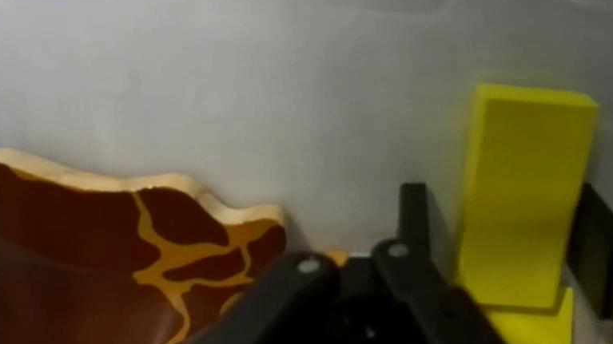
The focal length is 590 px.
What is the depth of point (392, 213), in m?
0.172
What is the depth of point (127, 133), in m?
0.164
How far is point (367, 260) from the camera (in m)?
0.132
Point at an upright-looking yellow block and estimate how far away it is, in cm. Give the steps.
Position in the image: (527, 196)
Edges: (508, 305), (538, 89)
Size in the image = √((538 - 508)² + (305 - 89)²) = 218 px
Real size ≈ 6.3 cm
Depth = focal length · real size / size in the image = 590 · 6.3 / 218 = 17.1 cm
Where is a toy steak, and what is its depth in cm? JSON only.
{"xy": [91, 269], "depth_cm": 16.0}
